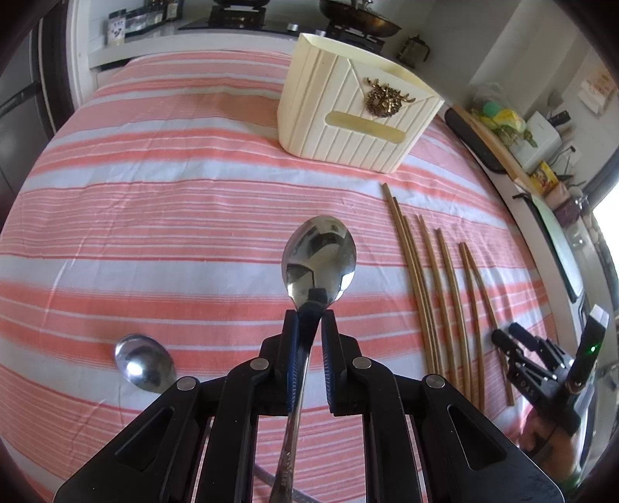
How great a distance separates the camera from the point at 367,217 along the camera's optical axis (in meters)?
0.23

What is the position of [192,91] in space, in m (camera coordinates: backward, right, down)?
(-0.267, -0.173, -0.249)

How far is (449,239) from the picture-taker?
26.5 cm

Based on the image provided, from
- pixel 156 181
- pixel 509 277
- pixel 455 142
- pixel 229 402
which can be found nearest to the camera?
pixel 229 402

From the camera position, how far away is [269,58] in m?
0.42

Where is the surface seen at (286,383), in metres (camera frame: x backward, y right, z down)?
(-0.068, -0.007, 0.040)

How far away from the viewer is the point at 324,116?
205 mm

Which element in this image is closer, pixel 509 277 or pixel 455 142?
pixel 509 277

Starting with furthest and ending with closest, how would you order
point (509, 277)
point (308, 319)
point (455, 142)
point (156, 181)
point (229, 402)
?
point (455, 142) → point (509, 277) → point (156, 181) → point (308, 319) → point (229, 402)

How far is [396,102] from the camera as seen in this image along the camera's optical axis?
7.42 inches

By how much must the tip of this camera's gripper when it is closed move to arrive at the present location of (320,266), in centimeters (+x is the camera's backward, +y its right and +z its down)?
(-0.1, 0.7, -2.9)

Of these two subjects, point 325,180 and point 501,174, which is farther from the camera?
point 501,174

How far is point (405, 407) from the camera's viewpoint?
6.1 centimetres

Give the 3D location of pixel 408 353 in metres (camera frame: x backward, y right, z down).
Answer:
(-0.173, 0.083, 0.080)

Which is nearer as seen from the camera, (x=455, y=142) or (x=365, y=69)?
(x=365, y=69)

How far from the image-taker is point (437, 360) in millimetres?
175

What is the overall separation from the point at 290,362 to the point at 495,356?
0.900 feet

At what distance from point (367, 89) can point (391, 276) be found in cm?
17.7

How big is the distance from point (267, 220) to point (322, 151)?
0.11 meters

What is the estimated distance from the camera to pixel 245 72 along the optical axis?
34.1 centimetres

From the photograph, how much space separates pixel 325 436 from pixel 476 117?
1054 millimetres

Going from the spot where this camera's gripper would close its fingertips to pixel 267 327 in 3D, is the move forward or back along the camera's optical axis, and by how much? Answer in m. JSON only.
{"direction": "forward", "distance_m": 0.024}

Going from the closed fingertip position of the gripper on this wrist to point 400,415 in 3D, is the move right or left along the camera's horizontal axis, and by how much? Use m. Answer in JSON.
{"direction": "right", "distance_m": 0.025}

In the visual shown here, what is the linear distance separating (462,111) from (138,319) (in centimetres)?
81.5

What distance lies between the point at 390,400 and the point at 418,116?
261 mm

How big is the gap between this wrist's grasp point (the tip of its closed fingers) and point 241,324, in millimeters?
49

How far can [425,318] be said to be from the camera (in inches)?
7.56
